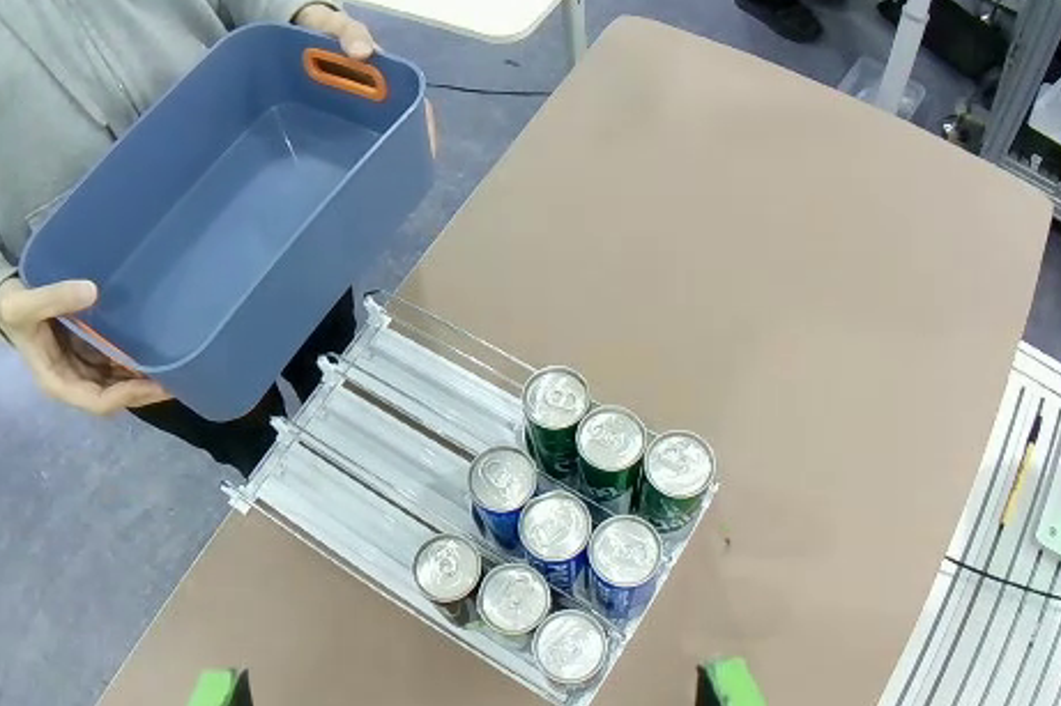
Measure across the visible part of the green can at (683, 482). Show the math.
Actual span ≈ 4.9 cm
Edges: (643, 478), (709, 486)
Span in the image = √((709 - 643)² + (486 - 478)²) = 66 px
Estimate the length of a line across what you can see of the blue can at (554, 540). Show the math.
Actual span ≈ 4.7 cm
Edges: (519, 536), (585, 545)
Span in the image = √((585 - 519)² + (545 - 536)²) = 67 px
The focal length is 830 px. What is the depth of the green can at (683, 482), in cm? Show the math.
Depth = focal length · actual span / span in the image = 830 · 4.9 / 66 = 61.6 cm
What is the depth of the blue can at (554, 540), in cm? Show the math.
Depth = focal length · actual span / span in the image = 830 · 4.7 / 67 = 58.2 cm
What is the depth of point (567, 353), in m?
0.786
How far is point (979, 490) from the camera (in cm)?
81.2
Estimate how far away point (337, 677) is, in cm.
69.2
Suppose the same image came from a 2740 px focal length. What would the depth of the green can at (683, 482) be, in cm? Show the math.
Depth = focal length · actual span / span in the image = 2740 · 4.9 / 66 = 203.4 cm
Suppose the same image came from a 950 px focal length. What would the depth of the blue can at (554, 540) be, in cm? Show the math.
Depth = focal length · actual span / span in the image = 950 · 4.7 / 67 = 66.6 cm
